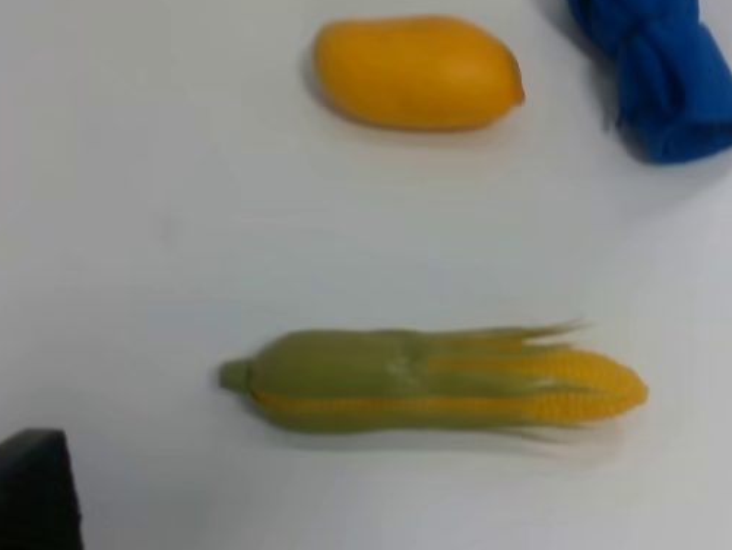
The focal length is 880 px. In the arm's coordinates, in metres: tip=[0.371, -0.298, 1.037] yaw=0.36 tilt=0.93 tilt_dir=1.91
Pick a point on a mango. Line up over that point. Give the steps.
Mango: pixel (417, 73)
Going straight down, the gripper lands: below the image
Error right in the image ≈ 0.000 m
Error up in the image ≈ 0.301 m
Image right, in the arm's axes = (cos(yaw), sin(yaw)) = (cos(0.36), sin(0.36)) = (0.936, 0.352)
Image up, in the arm's axes = (-sin(yaw), cos(yaw)) = (-0.352, 0.936)
Move = error right × image right + error up × image up = 0.000 × (0.936, 0.352) + 0.301 × (-0.352, 0.936) = (-0.106, 0.282) m
Target = tip + move = (0.371, -0.298) + (-0.106, 0.282) = (0.265, -0.016) m
Distance to move = √((-0.106)² + 0.282²) = 0.301 m
Lined up to begin with (within 0.02 m)? 0.301 ≥ 0.02, so no
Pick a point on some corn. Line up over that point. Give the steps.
Corn: pixel (436, 381)
Going straight down, the gripper lands: below the image
Error right in the image ≈ 0.009 m
Error up in the image ≈ 0.131 m
Image right, in the arm's axes = (cos(yaw), sin(yaw)) = (cos(0.36), sin(0.36)) = (0.936, 0.352)
Image up, in the arm's axes = (-sin(yaw), cos(yaw)) = (-0.352, 0.936)
Move = error right × image right + error up × image up = 0.009 × (0.936, 0.352) + 0.131 × (-0.352, 0.936) = (-0.038, 0.126) m
Target = tip + move = (0.371, -0.298) + (-0.038, 0.126) = (0.333, -0.172) m
Distance to move = √((-0.038)² + 0.126²) = 0.132 m
Lined up to begin with (within 0.02 m)? 0.132 ≥ 0.02, so no
